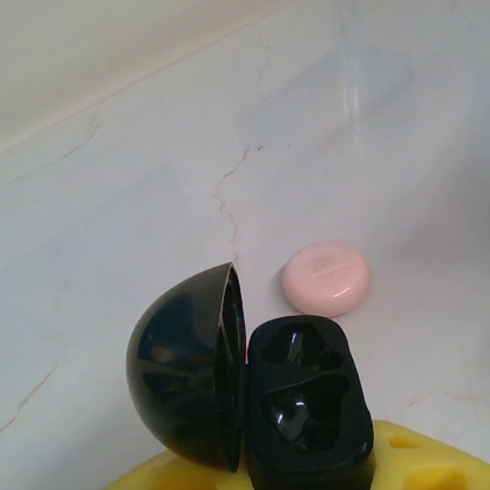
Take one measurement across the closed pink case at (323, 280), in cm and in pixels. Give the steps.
Physical size ≈ 5.0 cm
Edges: (281, 280), (370, 280)
Apparent size = 370 − 281 = 89 px
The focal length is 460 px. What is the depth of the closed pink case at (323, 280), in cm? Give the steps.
Distance = focal length × physical size / apparent size = 460 × 5.0 / 89 = 25.8 cm
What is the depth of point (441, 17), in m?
0.534
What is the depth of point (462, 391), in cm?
21.5
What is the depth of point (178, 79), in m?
0.506
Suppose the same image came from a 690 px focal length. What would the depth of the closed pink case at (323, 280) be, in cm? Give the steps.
Distance = focal length × physical size / apparent size = 690 × 5.0 / 89 = 38.8 cm
